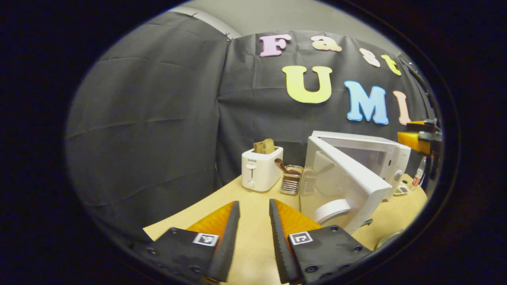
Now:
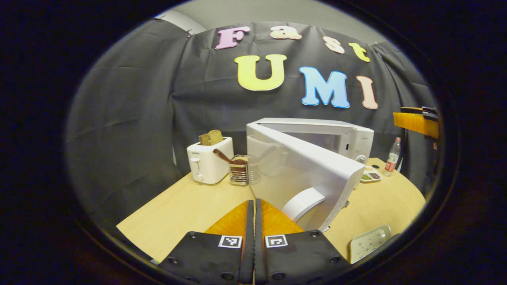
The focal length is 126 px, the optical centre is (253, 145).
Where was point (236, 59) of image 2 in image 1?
[283, 69]
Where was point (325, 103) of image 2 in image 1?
[368, 118]
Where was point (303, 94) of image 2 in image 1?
[348, 109]
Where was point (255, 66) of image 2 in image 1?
[303, 77]
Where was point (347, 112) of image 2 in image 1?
[385, 128]
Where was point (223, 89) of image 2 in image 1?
[271, 98]
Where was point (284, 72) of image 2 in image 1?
[330, 85]
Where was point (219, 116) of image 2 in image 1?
[267, 125]
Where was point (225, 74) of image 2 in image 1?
[273, 83]
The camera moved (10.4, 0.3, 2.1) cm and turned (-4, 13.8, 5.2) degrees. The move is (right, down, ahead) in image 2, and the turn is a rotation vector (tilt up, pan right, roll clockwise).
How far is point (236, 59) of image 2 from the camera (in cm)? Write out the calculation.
In image 1: (283, 69)
Lens distortion: too large to triangulate
Estimated depth ≈ 68.1 cm
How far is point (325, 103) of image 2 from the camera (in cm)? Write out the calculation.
In image 1: (368, 118)
Lens distortion: too large to triangulate
Estimated depth ≈ 67.5 cm
